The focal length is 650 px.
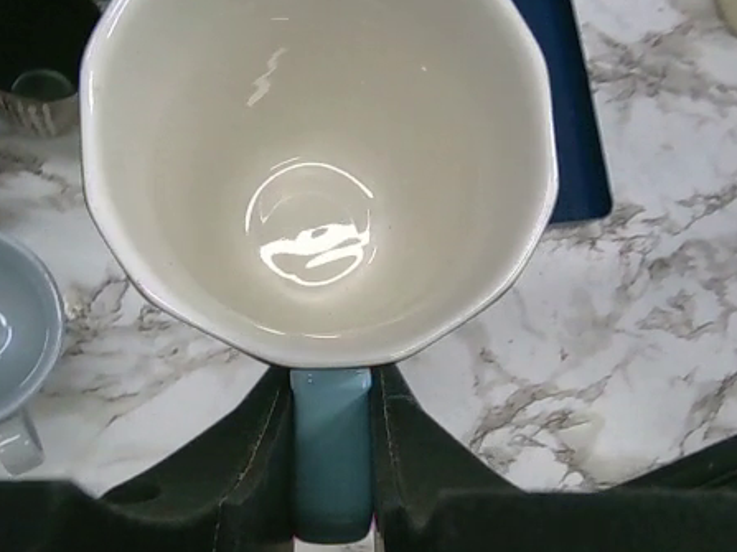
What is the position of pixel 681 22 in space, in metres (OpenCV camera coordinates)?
(0.290, -0.235, 0.598)

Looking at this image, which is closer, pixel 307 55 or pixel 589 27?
pixel 307 55

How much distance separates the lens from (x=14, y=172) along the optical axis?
0.359m

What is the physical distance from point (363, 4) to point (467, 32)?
0.021 m

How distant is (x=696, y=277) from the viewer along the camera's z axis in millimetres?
558

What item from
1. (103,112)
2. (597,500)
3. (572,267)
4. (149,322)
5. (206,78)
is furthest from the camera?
(572,267)

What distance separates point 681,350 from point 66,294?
1.545ft

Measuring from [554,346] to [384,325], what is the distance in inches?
15.40

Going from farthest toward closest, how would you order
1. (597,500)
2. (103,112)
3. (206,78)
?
1. (206,78)
2. (103,112)
3. (597,500)

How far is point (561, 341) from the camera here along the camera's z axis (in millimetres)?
491

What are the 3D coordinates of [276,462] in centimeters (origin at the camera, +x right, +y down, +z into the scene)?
(-1.2, 2.5, 8.5)

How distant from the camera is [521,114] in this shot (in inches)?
4.74

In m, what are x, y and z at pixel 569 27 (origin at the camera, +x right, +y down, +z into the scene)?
(0.166, -0.205, 0.534)

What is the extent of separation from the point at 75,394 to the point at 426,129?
295 millimetres

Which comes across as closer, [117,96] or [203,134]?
[117,96]

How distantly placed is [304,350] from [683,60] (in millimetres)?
606

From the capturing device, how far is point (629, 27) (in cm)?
57.0

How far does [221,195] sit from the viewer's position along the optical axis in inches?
5.36

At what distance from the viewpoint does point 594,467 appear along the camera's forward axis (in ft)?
1.597

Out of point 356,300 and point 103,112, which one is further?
point 356,300

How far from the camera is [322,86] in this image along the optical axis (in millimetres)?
139

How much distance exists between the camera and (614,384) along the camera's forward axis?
50.5cm

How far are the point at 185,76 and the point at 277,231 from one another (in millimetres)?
38
